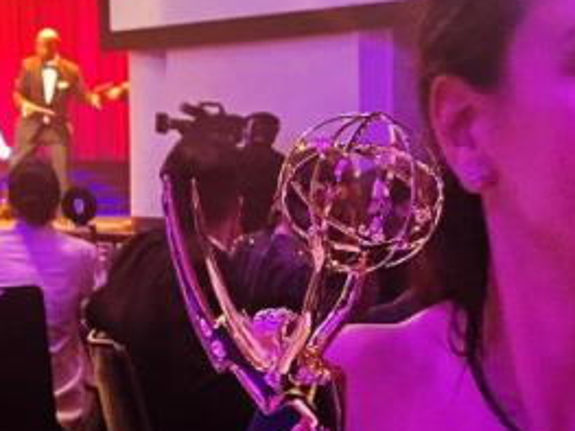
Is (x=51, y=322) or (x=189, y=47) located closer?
(x=51, y=322)

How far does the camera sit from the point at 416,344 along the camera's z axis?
107cm

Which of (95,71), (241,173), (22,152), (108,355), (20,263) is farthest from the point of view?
(95,71)

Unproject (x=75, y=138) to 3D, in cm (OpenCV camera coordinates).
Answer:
(-172, -62, 1115)

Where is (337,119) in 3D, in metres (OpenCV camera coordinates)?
(0.03, -0.06, 0.82)

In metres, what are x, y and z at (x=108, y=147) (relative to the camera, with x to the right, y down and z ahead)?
(-1.46, -0.55, 11.15)

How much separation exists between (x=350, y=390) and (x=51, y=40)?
25.7 ft

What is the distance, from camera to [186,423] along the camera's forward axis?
206cm

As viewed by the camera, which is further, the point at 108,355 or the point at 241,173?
the point at 241,173

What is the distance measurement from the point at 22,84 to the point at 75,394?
17.6 feet

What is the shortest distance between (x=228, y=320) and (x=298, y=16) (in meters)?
3.51

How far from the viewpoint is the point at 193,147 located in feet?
7.97

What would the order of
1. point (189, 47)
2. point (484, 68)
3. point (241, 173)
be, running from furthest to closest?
point (189, 47) → point (241, 173) → point (484, 68)

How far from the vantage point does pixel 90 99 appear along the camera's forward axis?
799cm

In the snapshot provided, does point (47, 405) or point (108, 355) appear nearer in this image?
point (108, 355)

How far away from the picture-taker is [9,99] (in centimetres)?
1116

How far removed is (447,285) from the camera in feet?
3.61

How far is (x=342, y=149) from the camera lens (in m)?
0.79

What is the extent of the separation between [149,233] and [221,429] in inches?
15.6

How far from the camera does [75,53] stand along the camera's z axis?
35.7 feet

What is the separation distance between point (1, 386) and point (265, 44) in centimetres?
203

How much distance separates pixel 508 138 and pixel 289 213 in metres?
0.25

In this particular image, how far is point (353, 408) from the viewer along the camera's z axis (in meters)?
1.06
